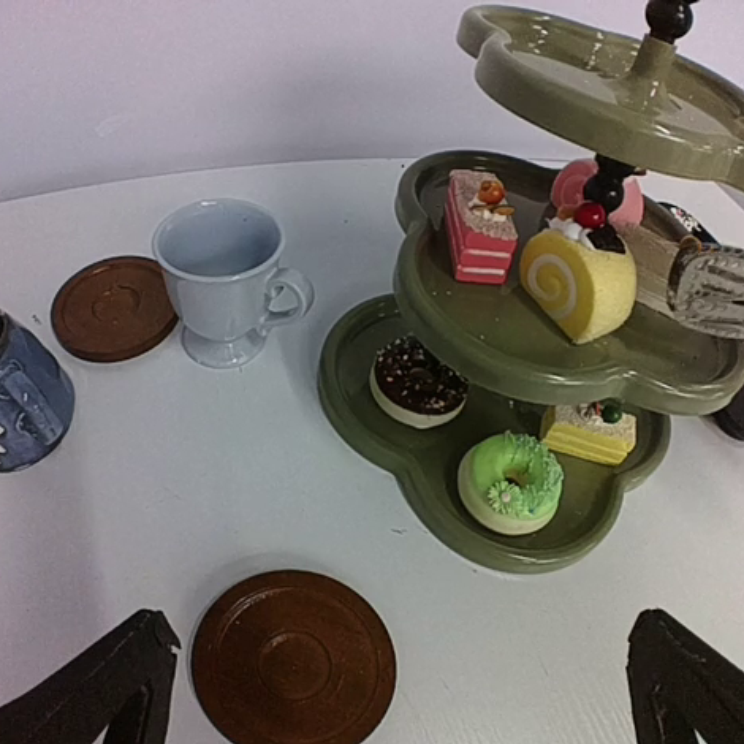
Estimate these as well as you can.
Q: What distance is the brown coaster located at 290,652 from the camera at (meters)? Return JSON.
A: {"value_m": 0.258}
Q: Can you estimate how wide the green doughnut located at 508,474 actually is (meters)? Return JSON.
A: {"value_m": 0.066}
Q: Camera-to-green doughnut located at 508,474 range (meters)? Return JSON.
A: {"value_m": 0.337}
